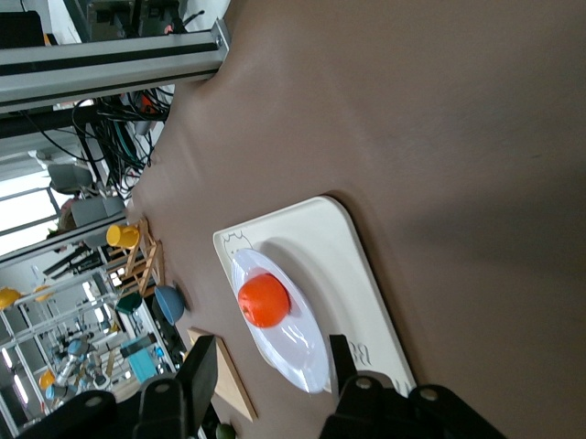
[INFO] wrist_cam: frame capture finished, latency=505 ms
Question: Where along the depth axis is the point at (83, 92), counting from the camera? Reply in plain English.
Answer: Its depth is about 35.5 centimetres.

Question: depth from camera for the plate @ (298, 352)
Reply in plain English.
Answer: I'd say 55.6 centimetres.

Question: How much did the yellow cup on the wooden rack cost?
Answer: Can't tell from the photo.

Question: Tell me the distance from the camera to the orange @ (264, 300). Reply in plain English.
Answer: That's 47.9 centimetres.

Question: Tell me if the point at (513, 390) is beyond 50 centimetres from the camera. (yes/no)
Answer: No

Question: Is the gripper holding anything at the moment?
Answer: No, it doesn't appear to be.

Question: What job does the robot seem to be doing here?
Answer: Possibly handling tableware or food on a table.

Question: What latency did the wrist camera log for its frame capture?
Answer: The logged latency was 505 ms.

